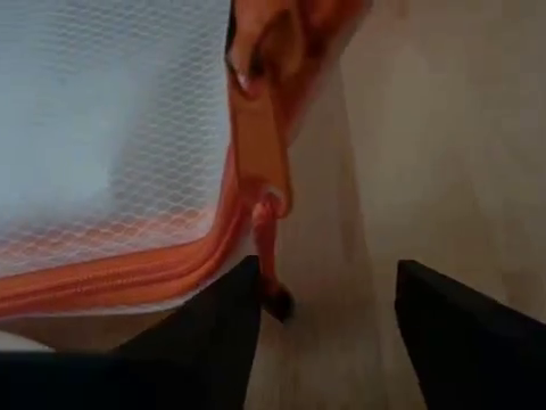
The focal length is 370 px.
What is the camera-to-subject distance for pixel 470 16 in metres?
0.19

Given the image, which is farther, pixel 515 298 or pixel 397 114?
pixel 397 114

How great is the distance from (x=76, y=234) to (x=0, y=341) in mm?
44

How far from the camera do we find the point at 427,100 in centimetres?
17.3

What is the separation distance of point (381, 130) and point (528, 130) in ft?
0.20

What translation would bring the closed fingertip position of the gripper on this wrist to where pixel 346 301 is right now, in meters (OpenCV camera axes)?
(0.013, 0.016, 0.027)

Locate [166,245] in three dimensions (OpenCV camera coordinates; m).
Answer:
(-0.039, 0.015, 0.138)

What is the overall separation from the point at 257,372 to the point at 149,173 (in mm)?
87

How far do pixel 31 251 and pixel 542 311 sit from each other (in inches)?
7.52

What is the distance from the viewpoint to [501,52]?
6.98 inches

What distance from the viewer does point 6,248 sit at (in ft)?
0.50

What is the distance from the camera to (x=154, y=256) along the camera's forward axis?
0.456ft

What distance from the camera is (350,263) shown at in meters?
0.14

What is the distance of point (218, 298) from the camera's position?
0.08 m

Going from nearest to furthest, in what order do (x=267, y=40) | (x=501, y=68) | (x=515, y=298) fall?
(x=267, y=40)
(x=515, y=298)
(x=501, y=68)

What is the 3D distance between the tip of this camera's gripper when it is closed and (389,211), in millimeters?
56

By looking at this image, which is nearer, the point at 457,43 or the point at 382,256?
the point at 382,256

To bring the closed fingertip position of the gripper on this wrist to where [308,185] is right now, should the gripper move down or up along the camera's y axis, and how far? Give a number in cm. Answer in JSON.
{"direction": "up", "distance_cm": 2.9}

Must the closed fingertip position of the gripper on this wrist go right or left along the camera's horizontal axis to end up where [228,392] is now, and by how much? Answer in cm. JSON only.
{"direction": "left", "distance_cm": 2.2}

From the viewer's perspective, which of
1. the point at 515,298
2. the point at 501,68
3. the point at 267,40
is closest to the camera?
the point at 267,40

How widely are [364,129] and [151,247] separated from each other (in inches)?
4.24

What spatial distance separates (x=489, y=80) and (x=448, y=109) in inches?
1.05

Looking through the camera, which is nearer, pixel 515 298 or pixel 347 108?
pixel 515 298

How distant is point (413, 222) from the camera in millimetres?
145

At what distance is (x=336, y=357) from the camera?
0.13 metres

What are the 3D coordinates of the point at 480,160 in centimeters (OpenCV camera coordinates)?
(8.8, -1.9, 15.2)

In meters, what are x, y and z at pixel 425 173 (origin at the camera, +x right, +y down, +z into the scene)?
(0.065, -0.013, 0.155)
